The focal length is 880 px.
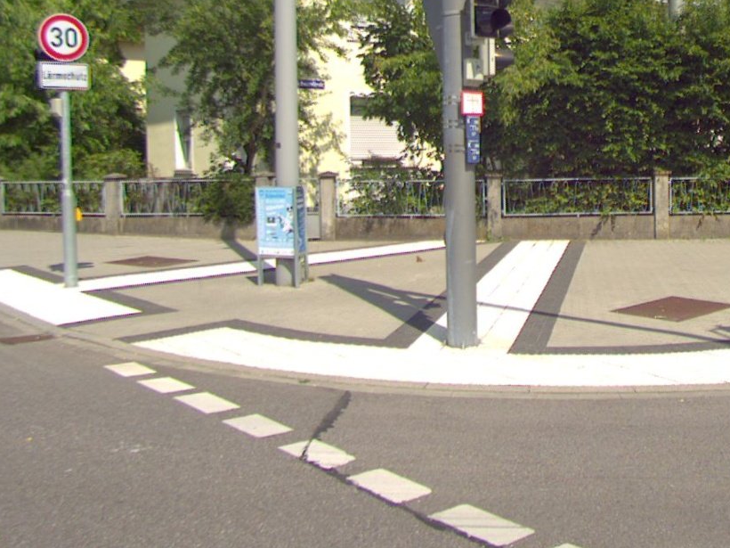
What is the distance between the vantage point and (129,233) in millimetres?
18436

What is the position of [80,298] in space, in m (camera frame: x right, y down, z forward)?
(-3.33, 0.24, 11.43)

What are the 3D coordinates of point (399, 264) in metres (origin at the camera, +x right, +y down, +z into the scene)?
(0.54, -0.14, 13.22)

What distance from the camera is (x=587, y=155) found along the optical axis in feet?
51.9

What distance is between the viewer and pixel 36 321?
1023 centimetres

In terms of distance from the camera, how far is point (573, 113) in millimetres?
15470

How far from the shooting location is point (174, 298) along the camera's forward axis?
1118 centimetres

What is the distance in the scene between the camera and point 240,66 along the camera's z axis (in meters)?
16.9

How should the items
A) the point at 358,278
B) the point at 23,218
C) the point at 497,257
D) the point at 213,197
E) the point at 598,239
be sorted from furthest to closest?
the point at 23,218 → the point at 213,197 → the point at 598,239 → the point at 497,257 → the point at 358,278

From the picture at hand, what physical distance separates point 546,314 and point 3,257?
10187 millimetres

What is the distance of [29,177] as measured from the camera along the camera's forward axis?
2013cm

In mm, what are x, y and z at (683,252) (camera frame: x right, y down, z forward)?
(5036, -293, 13472)

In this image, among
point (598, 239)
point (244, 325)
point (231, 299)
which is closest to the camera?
point (244, 325)

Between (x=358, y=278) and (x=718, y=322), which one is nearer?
(x=718, y=322)

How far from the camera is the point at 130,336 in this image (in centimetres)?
883

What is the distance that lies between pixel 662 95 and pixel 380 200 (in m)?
5.57

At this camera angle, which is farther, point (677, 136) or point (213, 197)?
point (213, 197)

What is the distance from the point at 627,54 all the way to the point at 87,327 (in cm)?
1023

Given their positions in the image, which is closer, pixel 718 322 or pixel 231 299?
pixel 718 322

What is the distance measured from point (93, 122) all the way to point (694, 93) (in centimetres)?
1687

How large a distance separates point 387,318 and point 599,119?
322 inches

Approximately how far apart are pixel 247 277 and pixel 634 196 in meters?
7.41

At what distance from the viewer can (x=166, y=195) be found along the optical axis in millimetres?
19073
